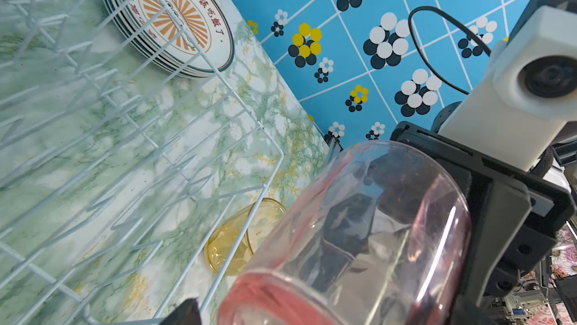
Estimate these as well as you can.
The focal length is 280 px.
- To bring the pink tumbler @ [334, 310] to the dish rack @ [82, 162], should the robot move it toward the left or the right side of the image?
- Left.
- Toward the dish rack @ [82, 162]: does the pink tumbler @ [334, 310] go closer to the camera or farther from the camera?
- Farther.
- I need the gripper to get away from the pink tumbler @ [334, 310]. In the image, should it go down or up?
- Down.
